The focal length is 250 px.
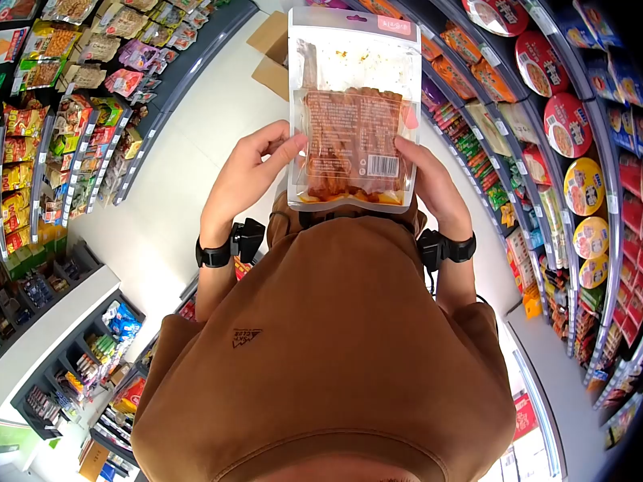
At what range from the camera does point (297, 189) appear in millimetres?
284

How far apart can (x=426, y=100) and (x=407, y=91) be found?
40.75 inches

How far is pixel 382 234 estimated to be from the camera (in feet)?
1.210

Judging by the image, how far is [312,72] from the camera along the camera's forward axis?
232 mm

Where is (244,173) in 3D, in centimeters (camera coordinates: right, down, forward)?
(-7.9, -7.1, 24.4)

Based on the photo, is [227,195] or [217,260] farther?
[217,260]

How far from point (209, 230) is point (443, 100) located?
1.265 metres

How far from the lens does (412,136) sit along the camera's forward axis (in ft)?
0.872

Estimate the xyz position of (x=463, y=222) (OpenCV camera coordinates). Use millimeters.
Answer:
(188, -24, 290)

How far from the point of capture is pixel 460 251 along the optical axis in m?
0.316

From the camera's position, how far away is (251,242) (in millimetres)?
321

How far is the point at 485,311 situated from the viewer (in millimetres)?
306

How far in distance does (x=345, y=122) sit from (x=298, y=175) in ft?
0.265

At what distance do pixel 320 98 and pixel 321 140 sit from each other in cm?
4.8

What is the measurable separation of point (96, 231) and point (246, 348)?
2.468 metres

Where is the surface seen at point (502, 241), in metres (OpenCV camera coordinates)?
(1.321, 0.002, 1.457)

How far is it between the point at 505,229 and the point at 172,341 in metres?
1.867

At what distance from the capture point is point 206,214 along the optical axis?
0.264 meters

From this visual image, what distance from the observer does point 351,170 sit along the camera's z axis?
270 mm
